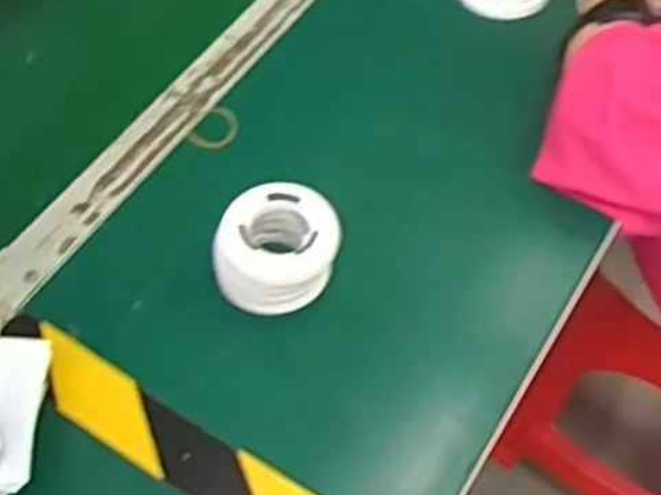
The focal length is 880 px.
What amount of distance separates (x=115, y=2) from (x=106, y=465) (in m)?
0.628

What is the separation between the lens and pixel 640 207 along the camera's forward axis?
600 millimetres

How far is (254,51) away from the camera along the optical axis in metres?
0.705

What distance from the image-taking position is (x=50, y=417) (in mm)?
542

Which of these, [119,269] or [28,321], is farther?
[119,269]

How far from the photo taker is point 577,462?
1130mm

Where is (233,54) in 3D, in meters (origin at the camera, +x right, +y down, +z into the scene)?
(-0.078, -0.155, 0.701)

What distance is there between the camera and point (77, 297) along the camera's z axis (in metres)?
0.628

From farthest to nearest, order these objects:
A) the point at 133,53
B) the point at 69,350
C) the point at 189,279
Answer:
1. the point at 133,53
2. the point at 189,279
3. the point at 69,350

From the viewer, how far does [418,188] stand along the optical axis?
845 millimetres

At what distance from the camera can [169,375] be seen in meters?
0.778

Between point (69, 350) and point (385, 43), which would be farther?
point (385, 43)

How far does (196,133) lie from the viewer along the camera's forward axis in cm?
66.2

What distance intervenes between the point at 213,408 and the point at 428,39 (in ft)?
1.324

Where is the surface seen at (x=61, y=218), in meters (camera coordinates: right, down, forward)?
(-0.191, -0.021, 0.613)

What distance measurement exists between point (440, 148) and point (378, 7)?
14.5 centimetres

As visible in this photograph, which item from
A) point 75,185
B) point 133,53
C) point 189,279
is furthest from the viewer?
point 133,53

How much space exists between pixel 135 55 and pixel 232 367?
461 millimetres

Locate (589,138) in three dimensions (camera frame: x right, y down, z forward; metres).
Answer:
(0.168, -0.071, 0.582)

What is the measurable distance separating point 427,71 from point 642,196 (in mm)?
286

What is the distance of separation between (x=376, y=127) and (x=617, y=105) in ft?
0.918

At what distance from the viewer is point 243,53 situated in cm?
70.2

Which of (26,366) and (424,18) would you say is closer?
(26,366)
